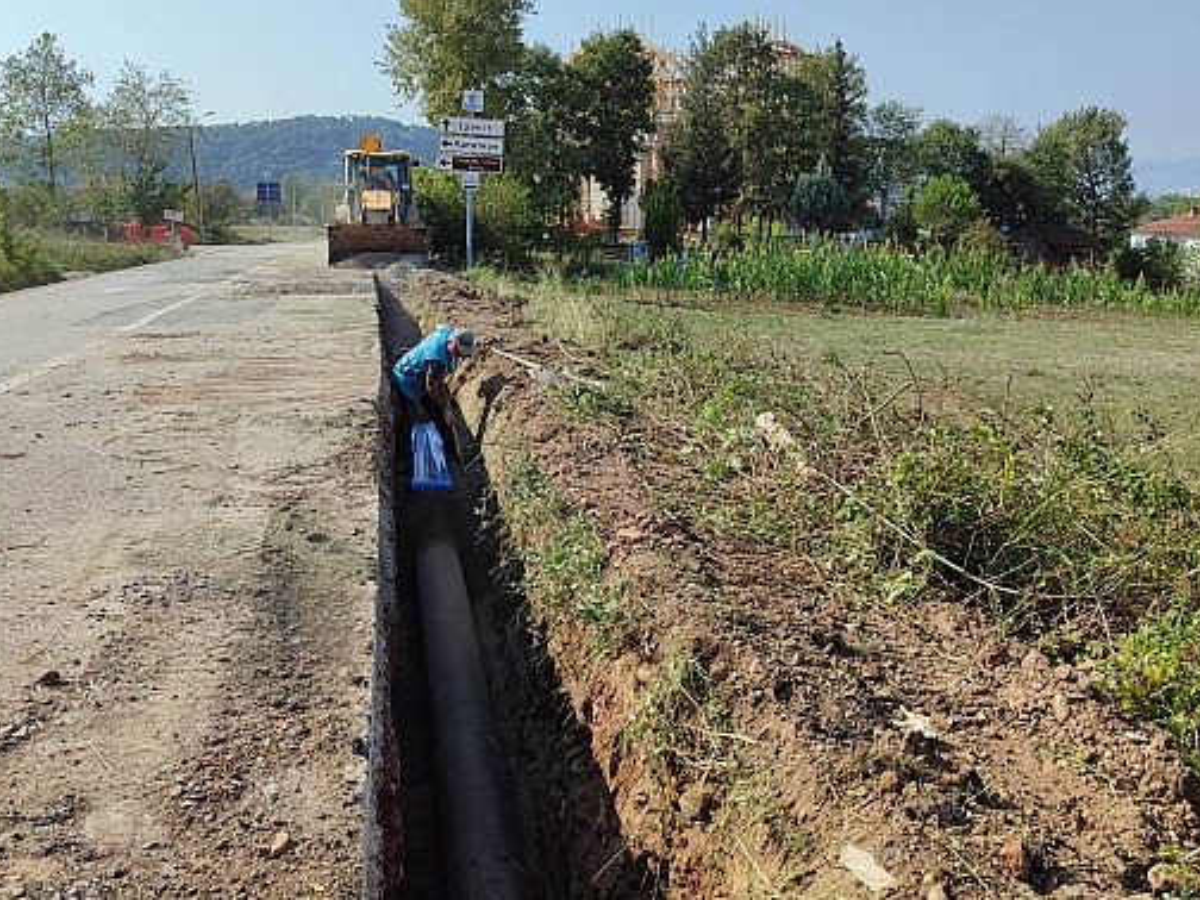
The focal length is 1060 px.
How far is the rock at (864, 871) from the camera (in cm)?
255.7
